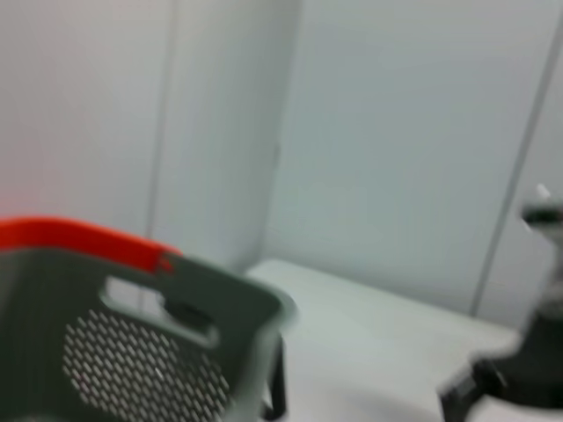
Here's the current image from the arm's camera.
1. I'm trying to tell which is farther from the camera, pixel (21, 104) or pixel (525, 162).
Pixel (525, 162).
2. I'm trying to tell which is farther from the camera, pixel (395, 184) or pixel (16, 307).
Pixel (395, 184).
3. I'm trying to tell which is farther from the camera, pixel (357, 340) or pixel (120, 171).
Pixel (357, 340).
4. Work out how far pixel (125, 367) is from the camera's viewpoint.
44.6 cm.
5. Distance of pixel (120, 171) relative to pixel (357, 340)?
38.5 cm.
6. So how far is pixel (16, 307) from pixel (125, 367)?
10.3 cm.
